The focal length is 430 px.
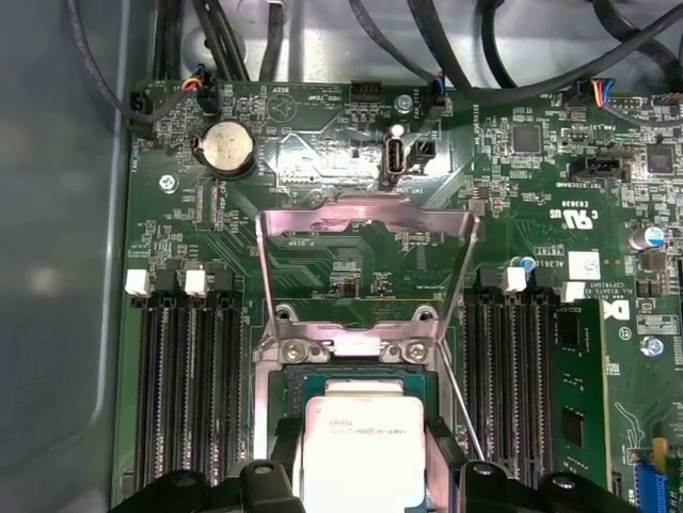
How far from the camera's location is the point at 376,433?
0.151m

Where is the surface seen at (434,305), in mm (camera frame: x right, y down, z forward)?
(38, 17, 168)

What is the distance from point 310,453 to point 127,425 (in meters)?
0.070

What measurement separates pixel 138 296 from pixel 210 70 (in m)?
0.107

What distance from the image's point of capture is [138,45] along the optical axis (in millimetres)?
178

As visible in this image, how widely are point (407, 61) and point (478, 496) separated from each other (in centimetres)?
12.9

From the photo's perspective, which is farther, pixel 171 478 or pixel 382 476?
pixel 382 476

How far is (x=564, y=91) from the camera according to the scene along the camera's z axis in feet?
0.586

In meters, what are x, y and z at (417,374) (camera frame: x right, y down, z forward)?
(0.029, 0.042, 0.158)

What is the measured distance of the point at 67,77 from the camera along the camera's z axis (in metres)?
0.133

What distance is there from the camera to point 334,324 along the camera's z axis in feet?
0.531

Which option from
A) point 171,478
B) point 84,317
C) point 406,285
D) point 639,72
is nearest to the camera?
point 171,478

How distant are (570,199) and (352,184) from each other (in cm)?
9.1

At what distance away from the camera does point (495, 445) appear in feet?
0.528

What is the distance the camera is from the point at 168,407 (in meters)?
0.158

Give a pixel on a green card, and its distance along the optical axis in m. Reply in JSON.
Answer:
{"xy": [576, 384], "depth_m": 0.147}

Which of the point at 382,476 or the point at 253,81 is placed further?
the point at 253,81

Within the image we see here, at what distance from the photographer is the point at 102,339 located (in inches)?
6.08

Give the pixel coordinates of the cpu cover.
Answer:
(366, 208)
